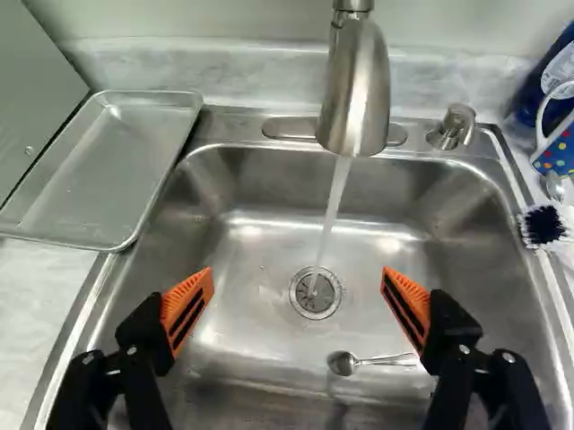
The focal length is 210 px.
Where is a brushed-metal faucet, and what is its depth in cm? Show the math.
Location: (353, 120)
Endpoints: (327, 73), (389, 82)
Span in the image = √((389 − 327)² + (82 − 73)²) = 63 px
True span ≈ 4.3 cm
Distance from the camera = focal length × true span / span in the image = 210 × 4.3 / 63 = 14.3 cm
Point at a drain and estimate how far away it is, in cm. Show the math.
Location: (317, 306)
Endpoints: (290, 292), (340, 292)
Span in the image = 340 − 290 = 50 px
True span ≈ 11.2 cm
Distance from the camera = focal length × true span / span in the image = 210 × 11.2 / 50 = 47.0 cm
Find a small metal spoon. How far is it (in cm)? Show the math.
Location: (343, 363)
Endpoints: (327, 363), (415, 363)
Span in the image = 415 − 327 = 88 px
True span ≈ 17.1 cm
Distance from the camera = focal length × true span / span in the image = 210 × 17.1 / 88 = 40.8 cm
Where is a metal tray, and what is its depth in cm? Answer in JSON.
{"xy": [88, 194], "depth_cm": 33.8}
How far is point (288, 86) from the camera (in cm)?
40.7
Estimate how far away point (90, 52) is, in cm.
38.1
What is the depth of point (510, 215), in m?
0.313
